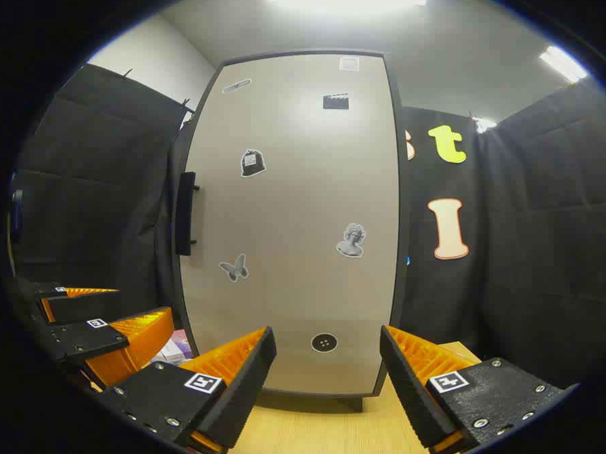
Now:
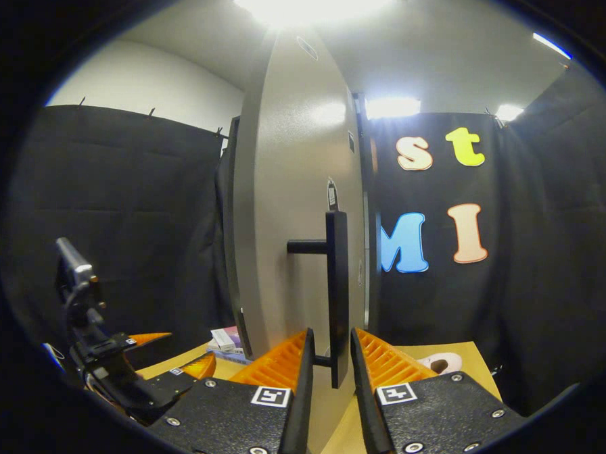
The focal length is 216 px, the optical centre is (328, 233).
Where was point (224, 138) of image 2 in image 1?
[188, 110]
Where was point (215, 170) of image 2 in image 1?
[170, 144]
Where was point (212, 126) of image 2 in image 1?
[178, 96]
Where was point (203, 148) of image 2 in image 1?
[164, 118]
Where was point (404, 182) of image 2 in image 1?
hidden
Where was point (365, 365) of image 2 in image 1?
on the gripper
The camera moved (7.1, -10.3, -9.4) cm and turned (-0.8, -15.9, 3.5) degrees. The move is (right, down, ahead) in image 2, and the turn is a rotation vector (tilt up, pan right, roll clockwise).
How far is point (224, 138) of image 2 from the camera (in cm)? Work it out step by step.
Match in image 1: (188, 110)
Lens distortion: too large to triangulate
Depth ~ 129.0 cm
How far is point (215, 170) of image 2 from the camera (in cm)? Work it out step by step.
Match in image 1: (170, 144)
Lens distortion: too large to triangulate
Depth ~ 120.8 cm
